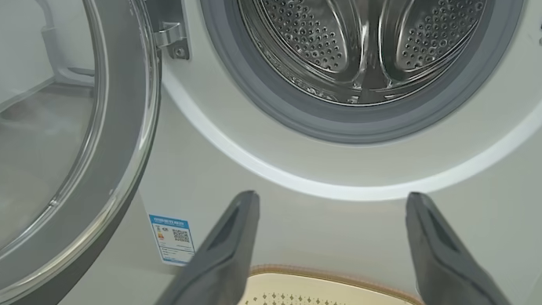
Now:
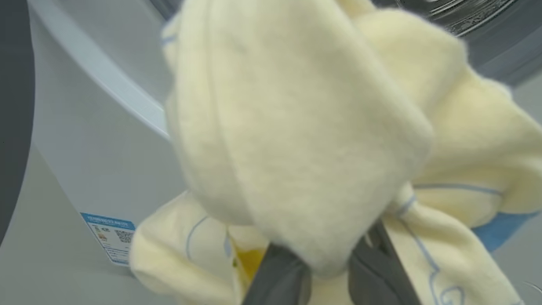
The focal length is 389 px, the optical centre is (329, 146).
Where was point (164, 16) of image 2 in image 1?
[234, 77]
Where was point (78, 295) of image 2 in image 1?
[132, 290]
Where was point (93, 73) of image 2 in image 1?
[184, 111]
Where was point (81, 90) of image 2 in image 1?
[174, 122]
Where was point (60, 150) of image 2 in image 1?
[147, 166]
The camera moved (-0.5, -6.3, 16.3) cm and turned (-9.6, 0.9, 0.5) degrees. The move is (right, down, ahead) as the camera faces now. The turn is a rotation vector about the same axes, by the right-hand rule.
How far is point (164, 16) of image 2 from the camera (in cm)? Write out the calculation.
Match in image 1: (234, 77)
Lens distortion: small
With the camera's turn undone = (234, 77) rotated by (9.6, -0.9, -0.5) degrees = (222, 8)
Parallax in x = 222 - 164 = 58 px
Pixels from centre = 222 - 329 = -107 px
Depth = (focal length · move right - pixels from centre · move ahead) / parallax = (389 · (-0.5) - (-107) · 16.3) / 58 = (-194.5 - (-1744.1)) / 58 = 1549.6 / 58 = 26.7 cm
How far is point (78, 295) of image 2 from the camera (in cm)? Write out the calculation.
Match in image 1: (132, 290)
Lens distortion: small
With the camera's turn undone = (132, 290) rotated by (9.6, -0.9, -0.5) degrees = (135, 222)
Parallax in y = 222 - 295 = -73 px
Pixels from centre = 222 - 146 = 76 px
Depth = (focal length · move down - pixels from centre · move ahead) / parallax = (389 · (-6.3) - 76 · 16.3) / (-73) = (-2450.7 - 1238.8) / (-73) = -3689.5 / (-73) = 50.5 cm
